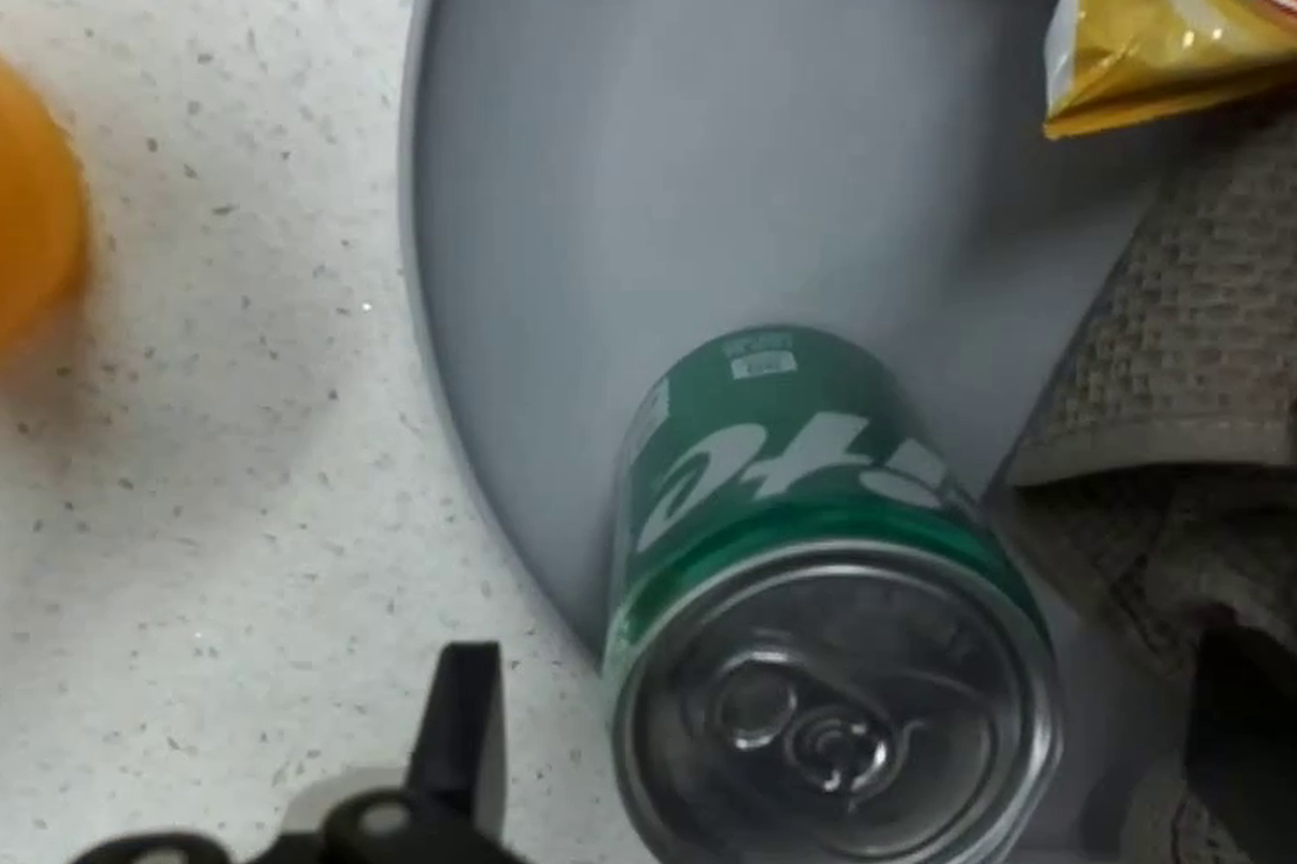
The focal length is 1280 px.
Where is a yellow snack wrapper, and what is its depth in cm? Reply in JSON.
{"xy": [1215, 9], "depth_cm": 17.6}
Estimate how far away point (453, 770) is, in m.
0.127
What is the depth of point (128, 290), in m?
0.238
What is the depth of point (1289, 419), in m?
0.204
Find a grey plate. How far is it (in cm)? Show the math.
Position in the image: (724, 146)
Edge pixels: (412, 285), (1098, 285)
Apparent size = 1098 − 412 = 686 px
Actual size ≈ 12.5 cm
Distance from the camera = focal length × actual size ÷ apparent size = 1280 × 12.5 ÷ 686 = 23.3 cm
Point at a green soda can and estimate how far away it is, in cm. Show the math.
Position in the image: (826, 640)
Edge pixels: (604, 652), (1030, 596)
Apparent size = √((1030 − 604)² + (652 − 596)²) = 430 px
Actual size ≈ 5.1 cm
Distance from the camera = focal length × actual size ÷ apparent size = 1280 × 5.1 ÷ 430 = 15.2 cm
